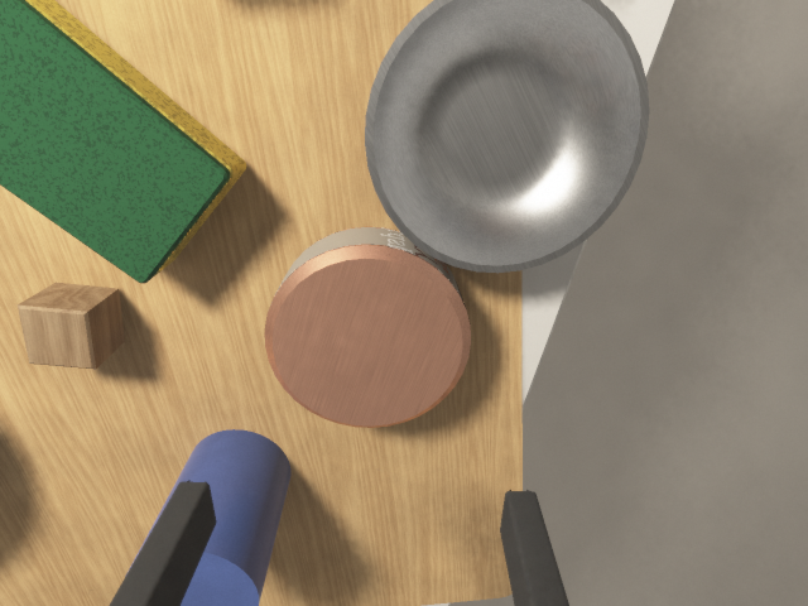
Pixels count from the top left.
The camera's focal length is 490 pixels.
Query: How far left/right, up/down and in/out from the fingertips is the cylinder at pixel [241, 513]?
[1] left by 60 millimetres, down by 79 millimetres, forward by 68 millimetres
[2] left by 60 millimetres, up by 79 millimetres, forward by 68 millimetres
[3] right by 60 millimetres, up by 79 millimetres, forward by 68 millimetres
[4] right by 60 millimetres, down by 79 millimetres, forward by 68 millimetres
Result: [1]
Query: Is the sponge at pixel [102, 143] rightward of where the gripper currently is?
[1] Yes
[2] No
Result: [2]
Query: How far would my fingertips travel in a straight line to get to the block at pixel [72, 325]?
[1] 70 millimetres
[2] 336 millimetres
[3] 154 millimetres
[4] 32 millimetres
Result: [3]
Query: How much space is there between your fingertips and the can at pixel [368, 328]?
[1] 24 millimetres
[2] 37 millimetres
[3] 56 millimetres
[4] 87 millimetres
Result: [4]
